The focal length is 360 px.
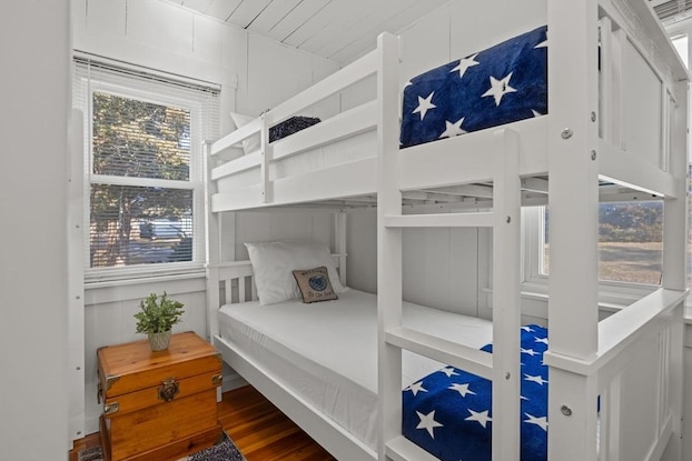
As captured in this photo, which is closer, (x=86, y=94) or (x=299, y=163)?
(x=299, y=163)

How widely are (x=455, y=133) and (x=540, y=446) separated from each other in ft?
2.75

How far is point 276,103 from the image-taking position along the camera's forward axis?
2876mm

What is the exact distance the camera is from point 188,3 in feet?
7.72

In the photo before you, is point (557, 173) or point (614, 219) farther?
point (614, 219)

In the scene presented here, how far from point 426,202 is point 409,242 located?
57 centimetres

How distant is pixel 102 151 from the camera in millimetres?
2189

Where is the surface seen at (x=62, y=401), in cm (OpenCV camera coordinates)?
(-21, 13, 27)

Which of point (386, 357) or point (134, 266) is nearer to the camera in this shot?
point (386, 357)

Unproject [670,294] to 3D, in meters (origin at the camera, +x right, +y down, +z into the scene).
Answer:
(1.26, 0.25, 1.40)

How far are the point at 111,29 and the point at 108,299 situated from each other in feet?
5.23

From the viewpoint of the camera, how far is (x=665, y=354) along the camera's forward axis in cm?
145

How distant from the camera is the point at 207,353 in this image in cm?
199

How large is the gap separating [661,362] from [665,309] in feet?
1.05

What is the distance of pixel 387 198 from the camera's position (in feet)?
3.68

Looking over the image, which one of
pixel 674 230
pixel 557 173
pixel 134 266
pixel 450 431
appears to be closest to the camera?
pixel 557 173

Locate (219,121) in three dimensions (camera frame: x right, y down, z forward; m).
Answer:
(-0.89, -0.77, 2.59)

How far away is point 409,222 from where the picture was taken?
1038 mm

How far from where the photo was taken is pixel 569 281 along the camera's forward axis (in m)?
0.75

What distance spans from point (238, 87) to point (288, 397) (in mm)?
2144

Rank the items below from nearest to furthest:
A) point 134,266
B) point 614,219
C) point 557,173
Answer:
point 557,173, point 614,219, point 134,266

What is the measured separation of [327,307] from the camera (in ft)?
7.79

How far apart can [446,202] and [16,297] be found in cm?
208
